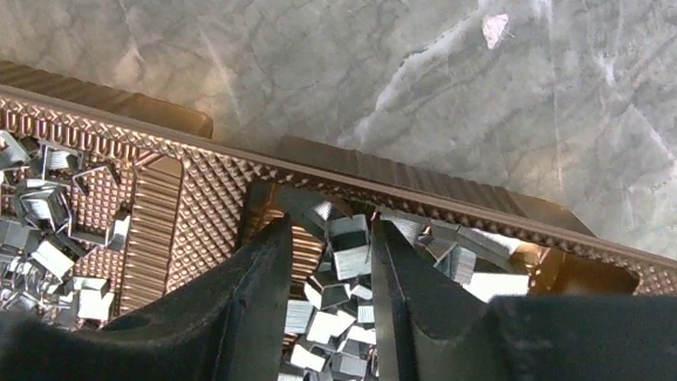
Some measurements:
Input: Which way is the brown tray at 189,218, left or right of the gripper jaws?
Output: left
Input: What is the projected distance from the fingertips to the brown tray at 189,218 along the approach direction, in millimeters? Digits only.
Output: 8
